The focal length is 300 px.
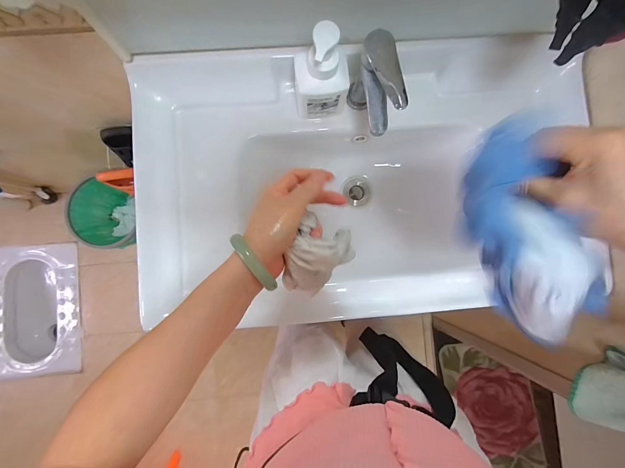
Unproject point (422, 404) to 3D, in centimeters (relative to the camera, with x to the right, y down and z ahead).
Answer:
(14.0, 21.7, 38.6)

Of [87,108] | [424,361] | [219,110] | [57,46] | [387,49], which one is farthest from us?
[424,361]

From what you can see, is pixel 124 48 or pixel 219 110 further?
pixel 219 110

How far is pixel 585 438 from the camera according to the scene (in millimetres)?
1339

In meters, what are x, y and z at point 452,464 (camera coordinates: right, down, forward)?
(0.112, 0.186, 0.243)

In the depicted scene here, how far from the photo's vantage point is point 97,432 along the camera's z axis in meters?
0.234

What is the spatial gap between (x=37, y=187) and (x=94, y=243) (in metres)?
0.349

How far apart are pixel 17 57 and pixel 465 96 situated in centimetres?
112.5

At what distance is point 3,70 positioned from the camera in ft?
2.601

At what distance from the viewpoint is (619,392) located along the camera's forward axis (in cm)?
47.1

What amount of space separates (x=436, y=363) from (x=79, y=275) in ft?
5.122

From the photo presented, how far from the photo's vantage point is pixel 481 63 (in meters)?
0.530

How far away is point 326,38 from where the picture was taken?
0.383m

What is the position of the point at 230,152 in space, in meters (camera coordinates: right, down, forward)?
(-0.157, -0.157, 0.580)

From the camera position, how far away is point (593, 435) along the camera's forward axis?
1.304m

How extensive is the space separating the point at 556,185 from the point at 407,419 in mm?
257

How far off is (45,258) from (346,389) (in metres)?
1.424

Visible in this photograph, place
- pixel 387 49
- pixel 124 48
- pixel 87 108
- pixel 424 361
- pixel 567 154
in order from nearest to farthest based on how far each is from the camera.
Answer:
1. pixel 567 154
2. pixel 387 49
3. pixel 124 48
4. pixel 87 108
5. pixel 424 361

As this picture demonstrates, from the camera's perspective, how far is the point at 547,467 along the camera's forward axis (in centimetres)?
125.0

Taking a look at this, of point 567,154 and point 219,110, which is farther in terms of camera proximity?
point 219,110

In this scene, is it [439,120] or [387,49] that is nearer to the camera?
[387,49]

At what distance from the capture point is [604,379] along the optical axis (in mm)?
486

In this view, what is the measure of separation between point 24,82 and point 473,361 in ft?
5.940
